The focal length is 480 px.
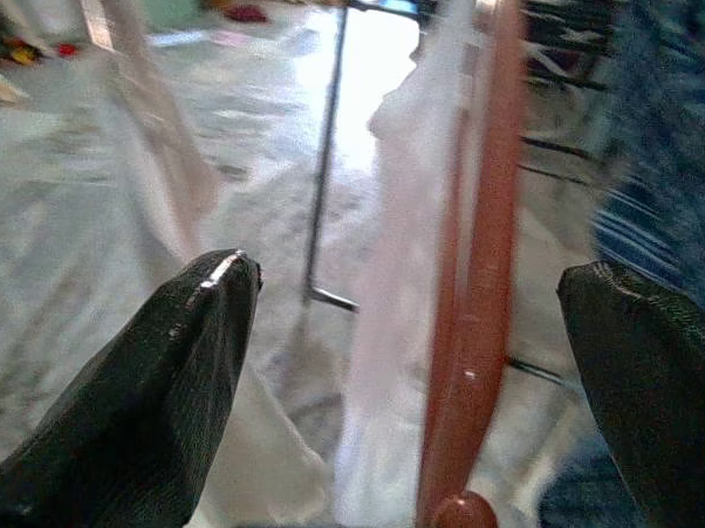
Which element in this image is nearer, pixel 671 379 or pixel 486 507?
pixel 671 379

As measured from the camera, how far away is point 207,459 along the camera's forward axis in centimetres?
8.1

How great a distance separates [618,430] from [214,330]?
6.9 cm

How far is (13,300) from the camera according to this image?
96.6cm

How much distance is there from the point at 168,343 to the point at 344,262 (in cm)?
99.3

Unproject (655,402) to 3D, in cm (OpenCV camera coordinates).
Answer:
(4.5, 2.1, 7.0)

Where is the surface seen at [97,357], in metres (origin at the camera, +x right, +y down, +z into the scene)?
(-0.036, 0.013, 0.068)

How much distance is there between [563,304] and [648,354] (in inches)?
1.31

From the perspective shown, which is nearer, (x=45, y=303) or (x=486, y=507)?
(x=486, y=507)

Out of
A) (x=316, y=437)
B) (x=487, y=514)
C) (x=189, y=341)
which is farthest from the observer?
(x=316, y=437)

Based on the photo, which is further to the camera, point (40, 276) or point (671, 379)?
point (40, 276)

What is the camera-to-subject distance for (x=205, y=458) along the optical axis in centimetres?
8.0

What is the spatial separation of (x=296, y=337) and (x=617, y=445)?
2.850 feet

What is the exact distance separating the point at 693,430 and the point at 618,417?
0.056ft

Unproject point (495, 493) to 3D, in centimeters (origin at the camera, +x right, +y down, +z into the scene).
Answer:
(24.0, 38.3, 79.4)

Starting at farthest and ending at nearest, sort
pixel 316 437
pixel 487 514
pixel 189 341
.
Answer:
pixel 316 437 > pixel 487 514 > pixel 189 341

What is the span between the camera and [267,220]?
44.56 inches

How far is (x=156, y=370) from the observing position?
6.0 cm

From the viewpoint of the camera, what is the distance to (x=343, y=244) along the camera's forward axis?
1090 mm

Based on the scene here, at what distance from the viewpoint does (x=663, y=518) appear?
0.068 meters

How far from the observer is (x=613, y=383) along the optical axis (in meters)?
0.082

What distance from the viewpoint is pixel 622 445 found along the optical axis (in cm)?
7.9

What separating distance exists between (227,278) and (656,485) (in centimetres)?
7.5
